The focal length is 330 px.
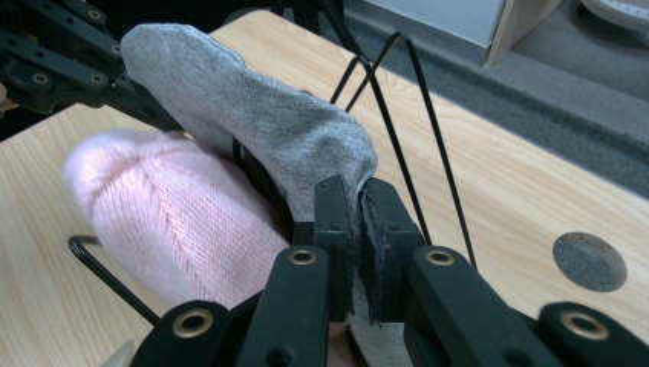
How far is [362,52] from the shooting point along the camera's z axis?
1.378m

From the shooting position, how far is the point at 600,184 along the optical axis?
296mm

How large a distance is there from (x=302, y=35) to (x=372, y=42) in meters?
1.101

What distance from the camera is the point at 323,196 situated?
8.9 centimetres

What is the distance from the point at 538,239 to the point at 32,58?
1.136 ft

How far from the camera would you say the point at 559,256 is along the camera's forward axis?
0.865ft

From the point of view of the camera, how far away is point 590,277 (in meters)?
0.253

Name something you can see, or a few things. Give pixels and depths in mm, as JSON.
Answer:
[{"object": "grey cloth", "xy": [253, 115], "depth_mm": 96}]

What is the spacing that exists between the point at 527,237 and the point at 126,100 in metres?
0.303

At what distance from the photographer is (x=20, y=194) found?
1.174 feet

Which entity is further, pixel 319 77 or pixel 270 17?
pixel 270 17

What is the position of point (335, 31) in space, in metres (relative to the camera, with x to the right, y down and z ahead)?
(0.050, -0.625, 1.365)

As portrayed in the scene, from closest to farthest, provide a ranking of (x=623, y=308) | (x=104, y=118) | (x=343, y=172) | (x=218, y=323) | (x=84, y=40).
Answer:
1. (x=218, y=323)
2. (x=343, y=172)
3. (x=84, y=40)
4. (x=623, y=308)
5. (x=104, y=118)

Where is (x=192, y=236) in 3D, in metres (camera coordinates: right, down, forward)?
(-0.039, 0.016, 0.097)

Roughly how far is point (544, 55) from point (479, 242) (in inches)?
54.21

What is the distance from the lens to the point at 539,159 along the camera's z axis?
318 millimetres

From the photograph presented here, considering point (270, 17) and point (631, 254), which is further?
point (270, 17)

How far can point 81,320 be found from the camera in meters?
0.270
